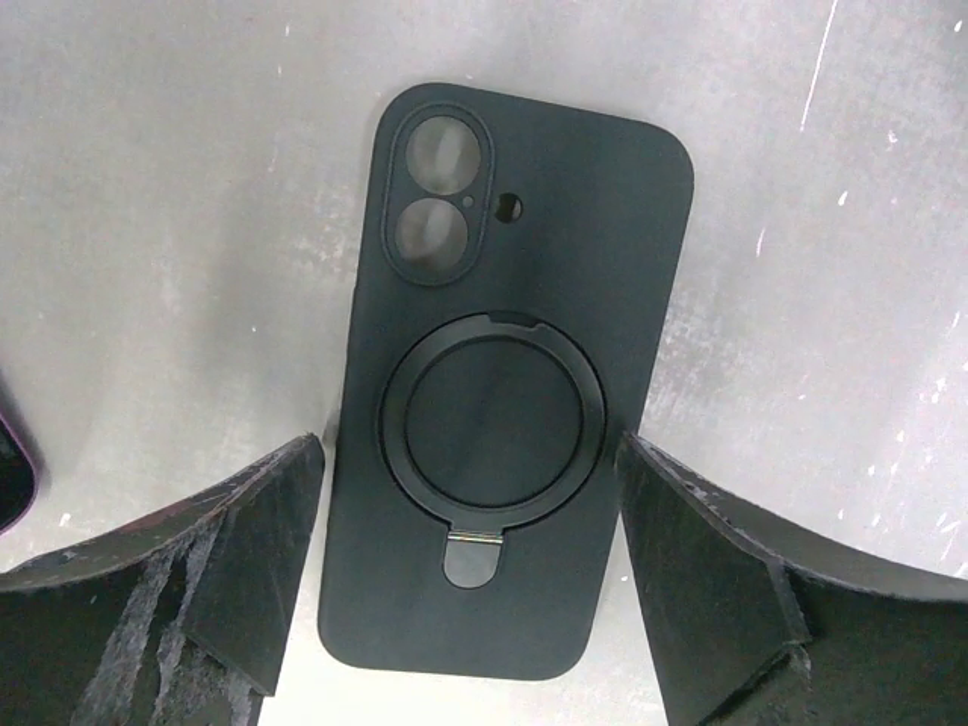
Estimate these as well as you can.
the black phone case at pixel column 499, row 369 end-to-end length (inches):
5.9
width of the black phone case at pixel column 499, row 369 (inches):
2.9
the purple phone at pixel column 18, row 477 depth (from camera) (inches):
5.8
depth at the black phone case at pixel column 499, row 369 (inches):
5.6
